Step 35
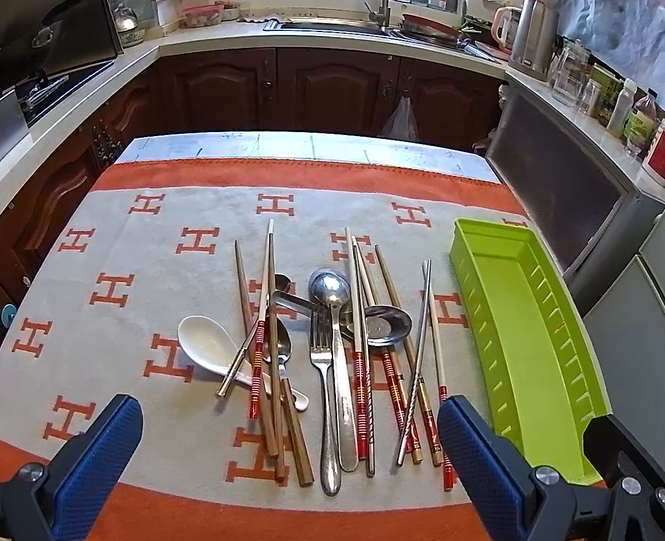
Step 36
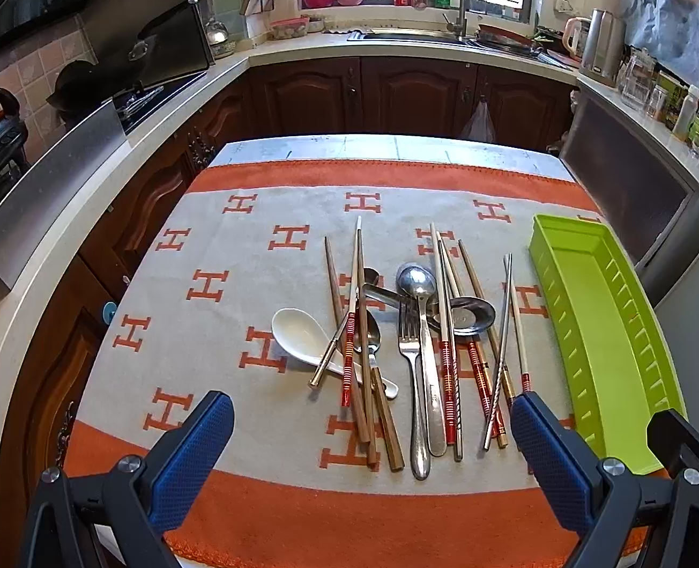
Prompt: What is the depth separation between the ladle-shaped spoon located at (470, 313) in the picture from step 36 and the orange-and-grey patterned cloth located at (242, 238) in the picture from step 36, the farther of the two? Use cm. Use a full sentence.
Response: Depth-wise, the orange-and-grey patterned cloth located at (242, 238) in the picture from step 36 exceeds the ladle-shaped spoon located at (470, 313) in the picture from step 36 by 10.0 cm.

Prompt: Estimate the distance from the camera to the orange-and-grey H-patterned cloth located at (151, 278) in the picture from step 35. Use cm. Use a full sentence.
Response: The orange-and-grey H-patterned cloth located at (151, 278) in the picture from step 35 appears at a camera distance of 33.6 cm.

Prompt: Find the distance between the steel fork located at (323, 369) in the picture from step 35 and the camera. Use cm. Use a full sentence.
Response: The steel fork located at (323, 369) in the picture from step 35 lies at roughly 28.9 cm from the camera.

